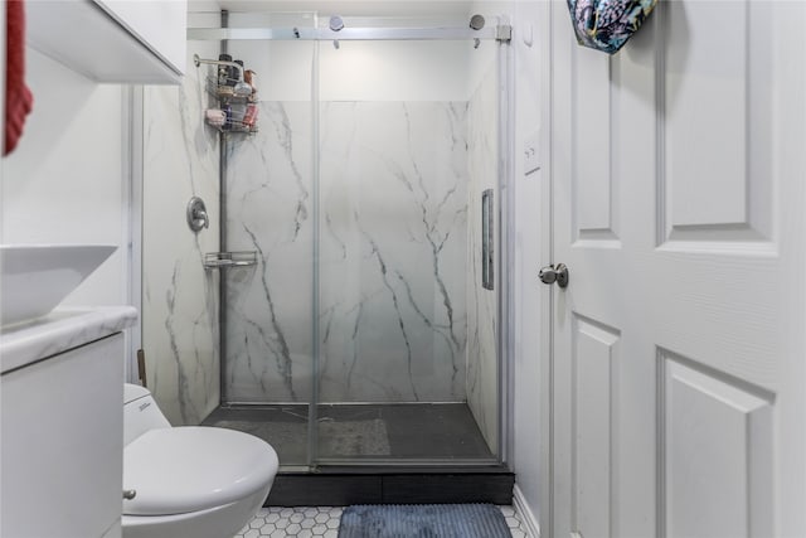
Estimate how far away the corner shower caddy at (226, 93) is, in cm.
184.9
